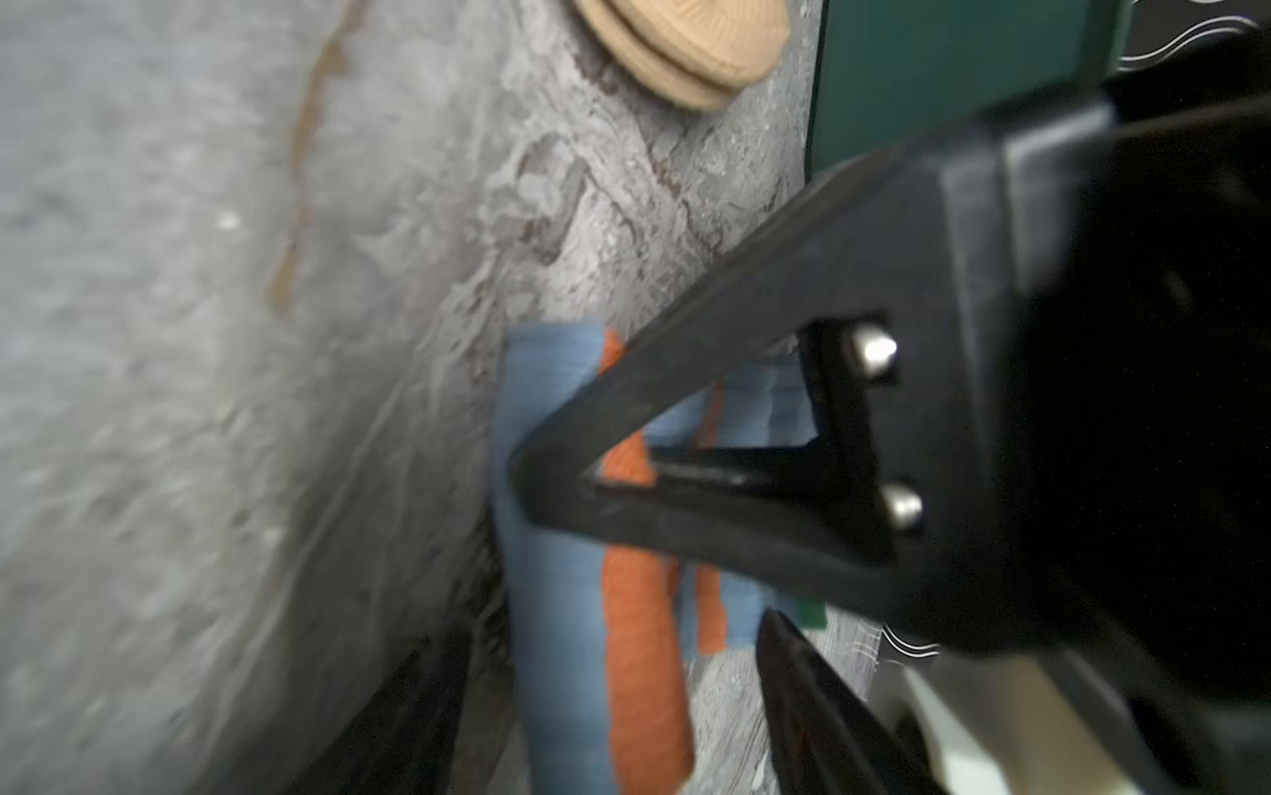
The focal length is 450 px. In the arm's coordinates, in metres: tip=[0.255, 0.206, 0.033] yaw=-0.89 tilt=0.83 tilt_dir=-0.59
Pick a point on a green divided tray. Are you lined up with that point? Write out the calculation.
Green divided tray: at (915, 61)
Spot straight below the gripper: (608, 642)
Gap right in the picture ≈ 0.135 m
Gap up in the picture ≈ 0.134 m
Picture right, in the arm's axes = (cos(yaw), sin(yaw)) = (cos(-0.89), sin(-0.89)) = (0.629, -0.777)
Picture up, in the arm's axes = (-sin(yaw), cos(yaw)) = (0.777, 0.629)
Move = gap right × picture right + gap up × picture up = 0.135 × (0.629, -0.777) + 0.134 × (0.777, 0.629) = (0.189, -0.021) m
Target = tip + move = (0.255, 0.206) + (0.189, -0.021) = (0.444, 0.185) m
Length of the move = √(0.189² + (-0.021)²) = 0.190 m
Lined up (within 0.02 m)? 0.190 ≥ 0.02, so no
